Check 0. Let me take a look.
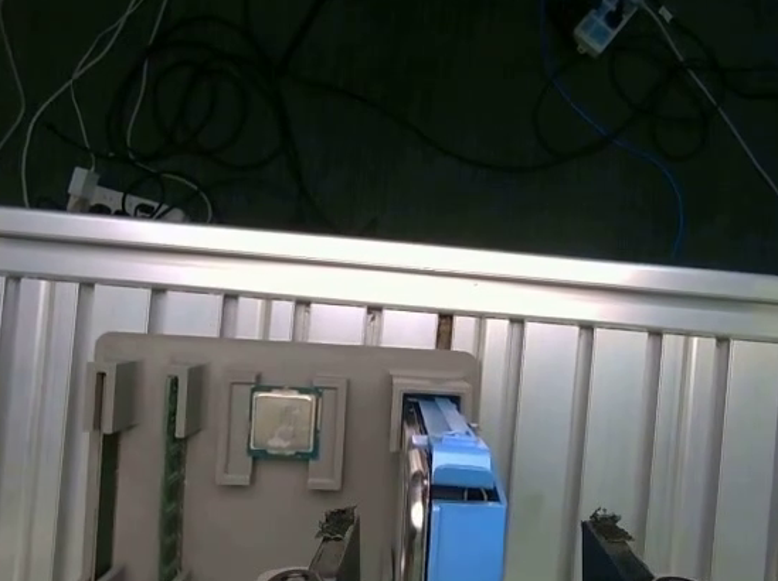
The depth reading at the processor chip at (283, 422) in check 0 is 11.3 in.
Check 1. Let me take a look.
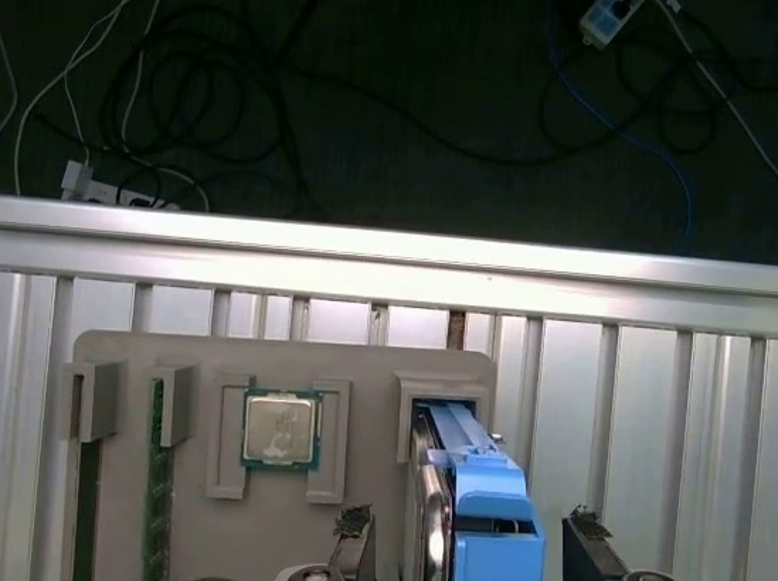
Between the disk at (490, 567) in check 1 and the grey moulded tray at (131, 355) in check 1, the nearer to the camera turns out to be the disk.
